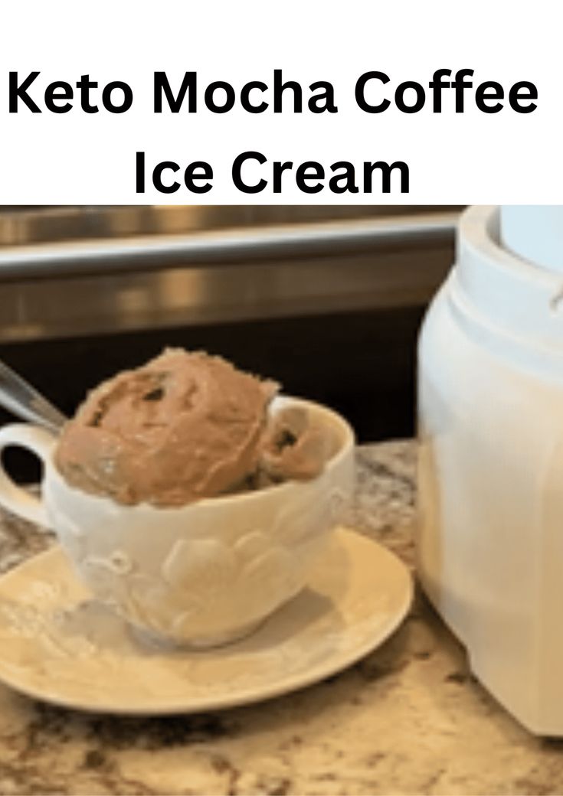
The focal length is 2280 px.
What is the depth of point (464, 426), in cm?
68.0
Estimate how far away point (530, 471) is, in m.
0.645
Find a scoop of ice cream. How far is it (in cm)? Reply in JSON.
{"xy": [166, 432], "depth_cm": 66.7}
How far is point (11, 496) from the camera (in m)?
0.727
